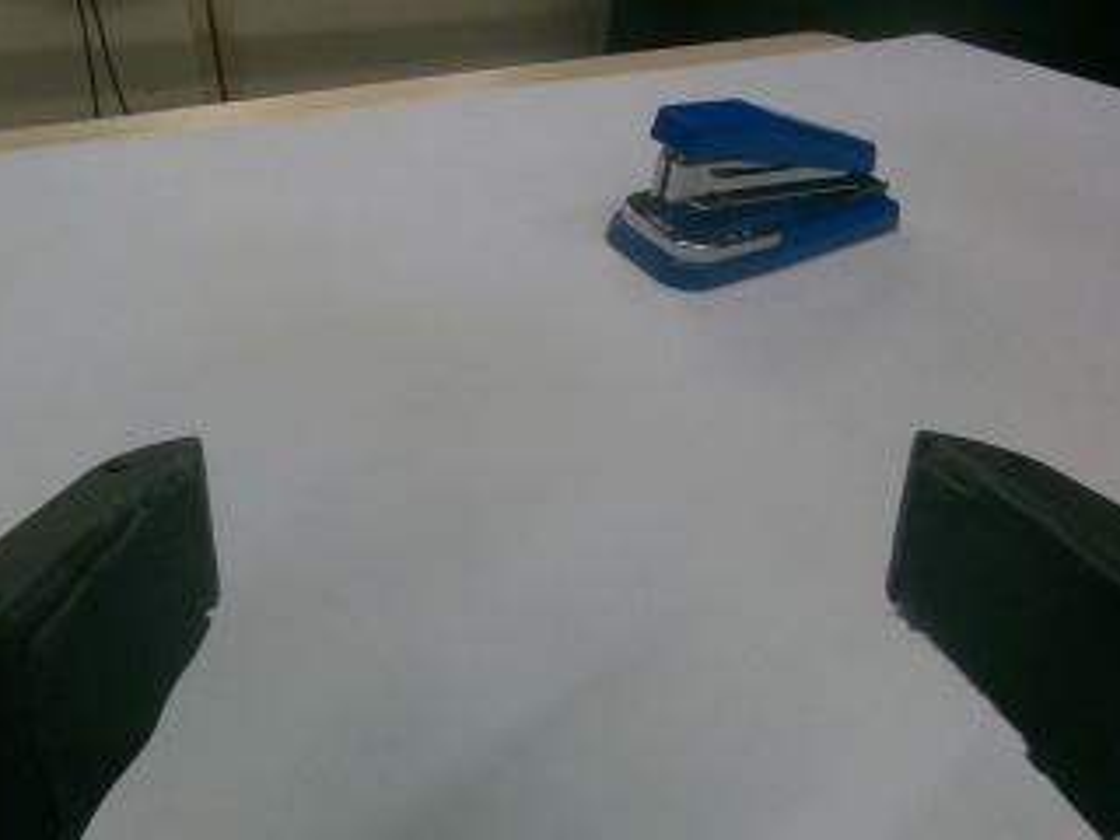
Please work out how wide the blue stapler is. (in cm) about 6.5 cm
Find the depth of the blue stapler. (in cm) about 30.5 cm
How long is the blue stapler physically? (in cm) about 11.3 cm
